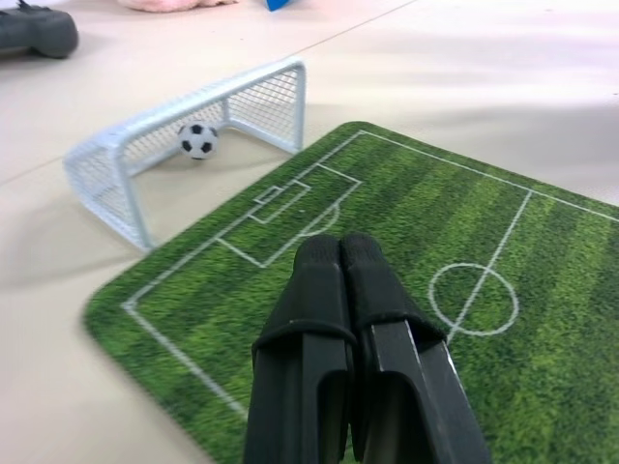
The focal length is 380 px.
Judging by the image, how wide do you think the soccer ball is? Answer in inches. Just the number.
0.9
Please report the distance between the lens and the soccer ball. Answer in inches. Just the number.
8.7
